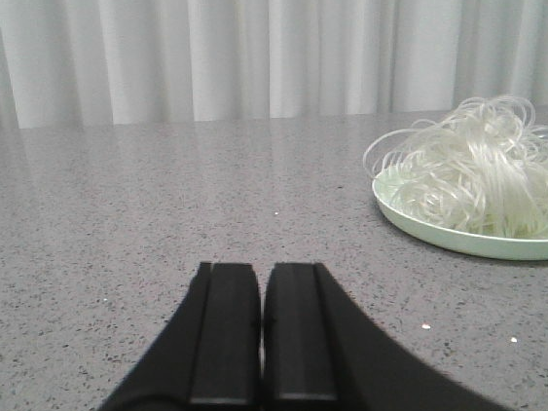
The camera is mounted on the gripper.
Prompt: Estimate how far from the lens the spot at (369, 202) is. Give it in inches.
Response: That's 17.1 inches.

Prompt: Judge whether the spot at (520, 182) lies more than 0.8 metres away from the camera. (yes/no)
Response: No

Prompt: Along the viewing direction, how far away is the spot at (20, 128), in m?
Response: The camera is 0.769 metres from the spot at (20, 128).

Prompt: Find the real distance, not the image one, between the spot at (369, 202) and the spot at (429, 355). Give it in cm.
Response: Roughly 20.4 centimetres in a straight line.

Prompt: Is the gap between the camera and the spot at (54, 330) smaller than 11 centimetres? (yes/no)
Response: No

